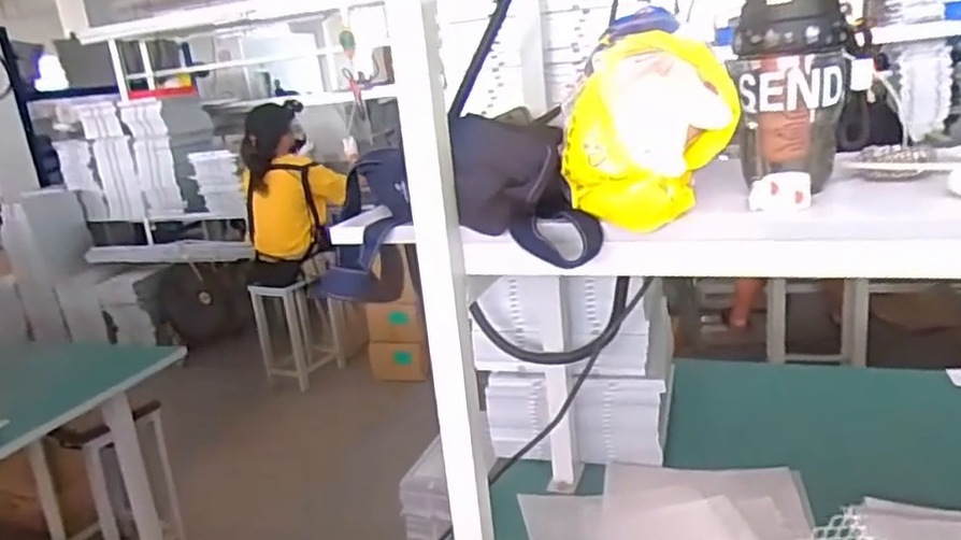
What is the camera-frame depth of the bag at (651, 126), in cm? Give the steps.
Edges: (651, 31), (651, 231)
Physical size parallel to the image plane ≈ 15.6 cm
Size in the image = 231 − 31 = 200 px
Focal length ≈ 710 px
Distance from the camera = focal length × physical size ÷ size in the image = 710 × 15.6 ÷ 200 = 55.4 cm
